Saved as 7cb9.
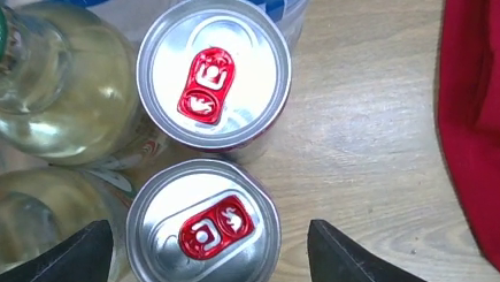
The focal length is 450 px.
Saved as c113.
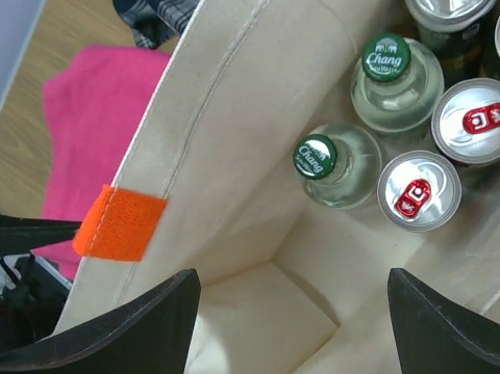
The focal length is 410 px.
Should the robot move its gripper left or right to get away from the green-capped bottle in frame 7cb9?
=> Right.
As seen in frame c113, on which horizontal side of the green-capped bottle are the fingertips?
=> Left.
